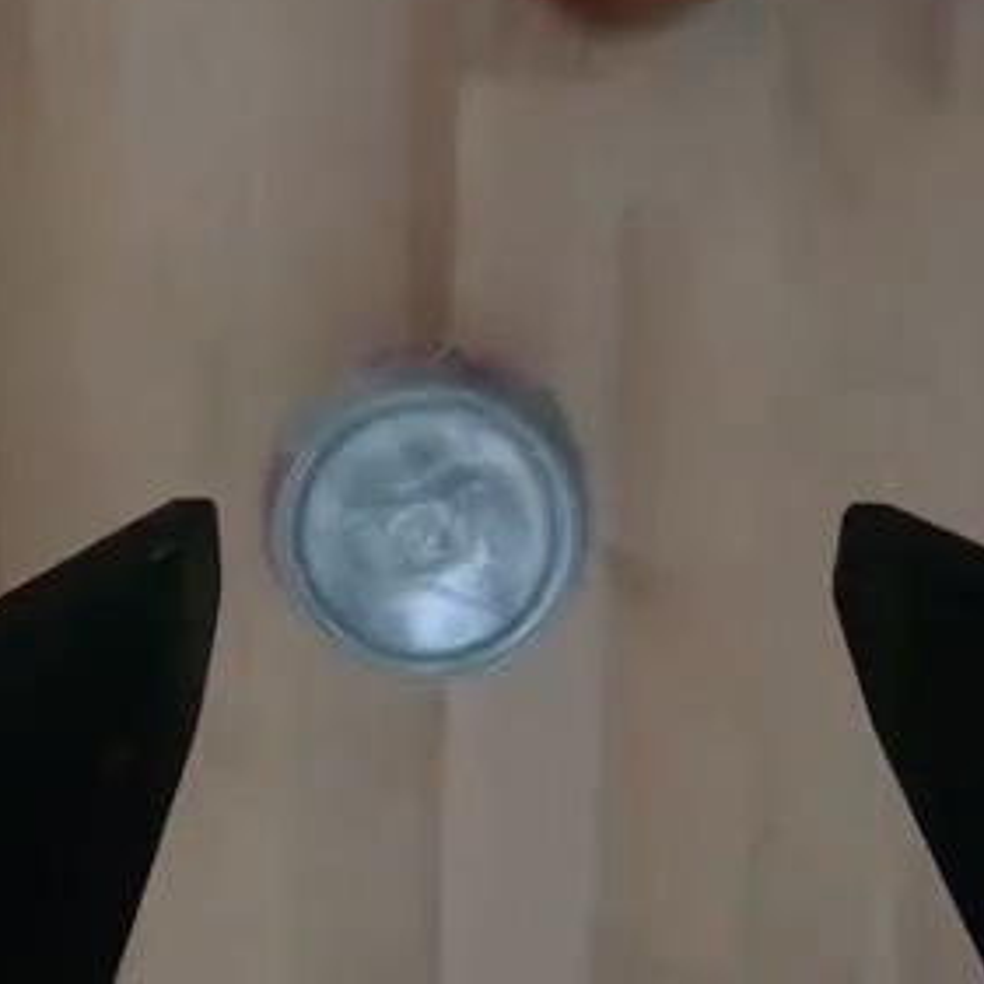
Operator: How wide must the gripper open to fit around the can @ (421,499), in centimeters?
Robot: 5.9 cm
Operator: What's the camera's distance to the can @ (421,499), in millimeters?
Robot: 203 mm
